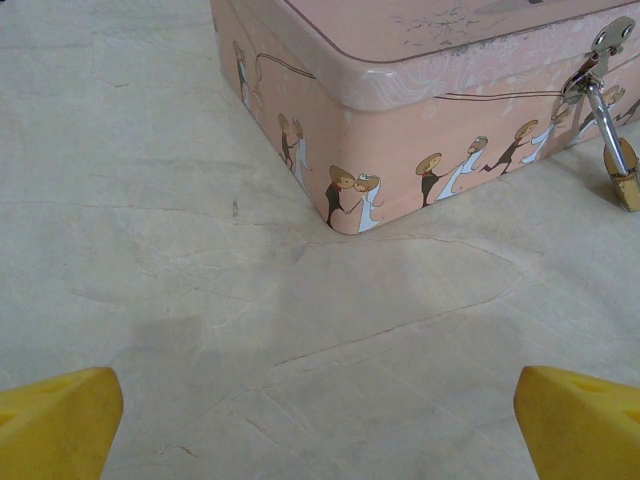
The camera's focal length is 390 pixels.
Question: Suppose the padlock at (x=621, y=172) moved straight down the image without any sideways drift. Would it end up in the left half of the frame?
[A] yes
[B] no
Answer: B

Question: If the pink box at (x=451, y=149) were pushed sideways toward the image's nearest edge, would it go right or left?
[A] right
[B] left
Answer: A

